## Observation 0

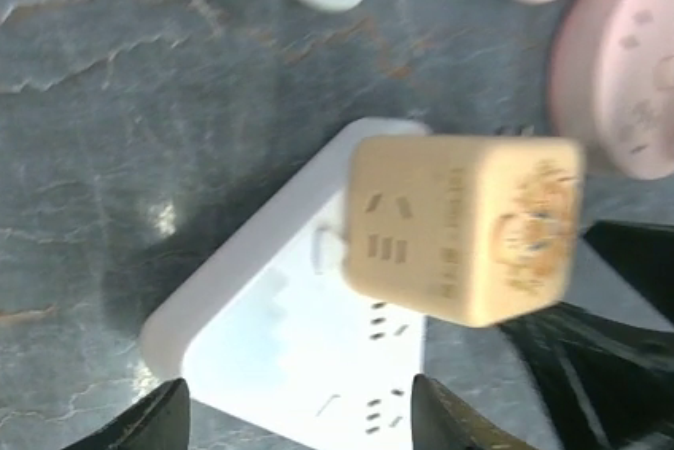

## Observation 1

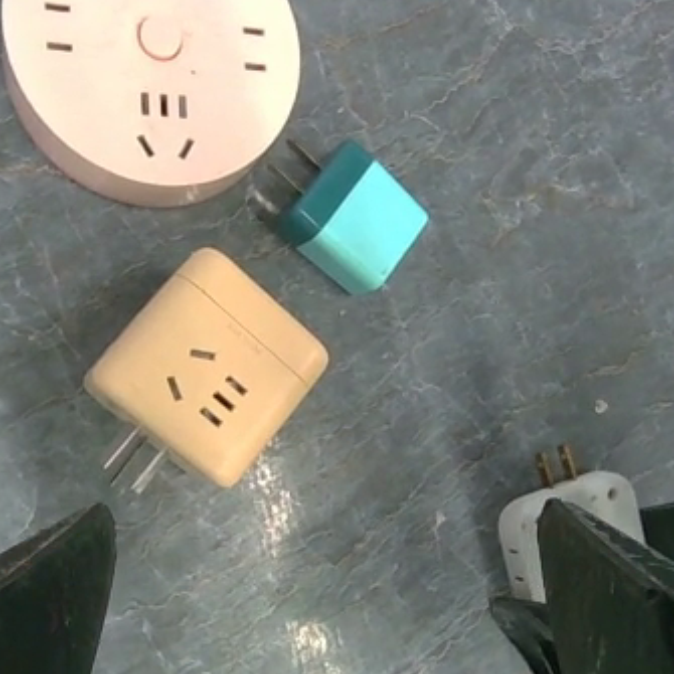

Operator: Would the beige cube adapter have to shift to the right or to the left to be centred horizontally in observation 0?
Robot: Left.
